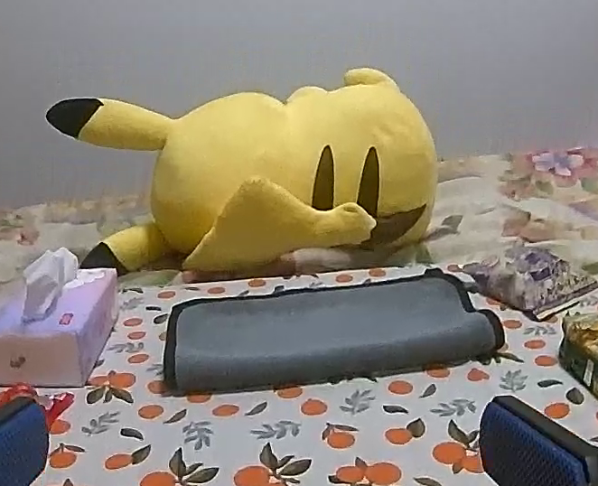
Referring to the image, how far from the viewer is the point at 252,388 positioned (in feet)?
1.832

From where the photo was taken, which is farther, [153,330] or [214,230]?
[214,230]

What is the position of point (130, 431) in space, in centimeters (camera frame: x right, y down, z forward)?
(-13.0, 14.7, 49.8)

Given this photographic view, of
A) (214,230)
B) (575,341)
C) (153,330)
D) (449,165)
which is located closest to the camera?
(575,341)

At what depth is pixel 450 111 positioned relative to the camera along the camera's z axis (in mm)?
1995

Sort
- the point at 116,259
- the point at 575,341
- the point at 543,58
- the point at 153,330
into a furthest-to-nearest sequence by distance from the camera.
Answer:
the point at 543,58, the point at 116,259, the point at 153,330, the point at 575,341

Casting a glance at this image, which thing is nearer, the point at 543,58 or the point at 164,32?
the point at 164,32

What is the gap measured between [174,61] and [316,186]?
1146 millimetres

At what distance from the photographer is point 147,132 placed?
0.861 m

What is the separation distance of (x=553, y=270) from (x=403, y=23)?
136.6cm

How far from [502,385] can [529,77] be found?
167.4 centimetres

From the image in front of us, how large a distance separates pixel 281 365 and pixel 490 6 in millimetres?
1682

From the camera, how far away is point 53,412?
515mm

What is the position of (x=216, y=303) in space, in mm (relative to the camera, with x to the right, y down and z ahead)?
(-88, 65, 714)

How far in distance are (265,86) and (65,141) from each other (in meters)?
0.611

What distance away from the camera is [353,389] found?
1.816ft

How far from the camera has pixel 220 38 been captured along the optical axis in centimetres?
185.3

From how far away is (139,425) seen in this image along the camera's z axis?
1.666ft

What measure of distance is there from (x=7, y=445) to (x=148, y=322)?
23.18 inches

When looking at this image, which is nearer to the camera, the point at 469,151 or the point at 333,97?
the point at 333,97

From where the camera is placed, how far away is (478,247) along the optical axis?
91.6 centimetres

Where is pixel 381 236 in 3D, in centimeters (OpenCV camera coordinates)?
(10.9, -0.9, 88.1)

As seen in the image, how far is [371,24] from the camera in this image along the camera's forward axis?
188.8 centimetres
